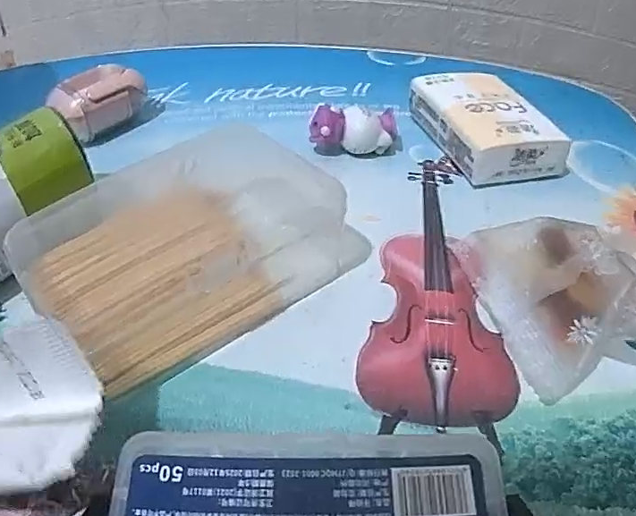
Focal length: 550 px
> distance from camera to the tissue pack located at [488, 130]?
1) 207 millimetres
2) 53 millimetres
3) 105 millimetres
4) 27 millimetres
1
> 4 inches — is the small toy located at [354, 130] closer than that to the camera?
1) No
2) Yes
1
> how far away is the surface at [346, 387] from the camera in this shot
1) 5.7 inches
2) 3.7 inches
1
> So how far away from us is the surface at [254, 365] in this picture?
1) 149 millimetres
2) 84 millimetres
1
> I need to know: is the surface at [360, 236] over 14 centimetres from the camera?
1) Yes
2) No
1
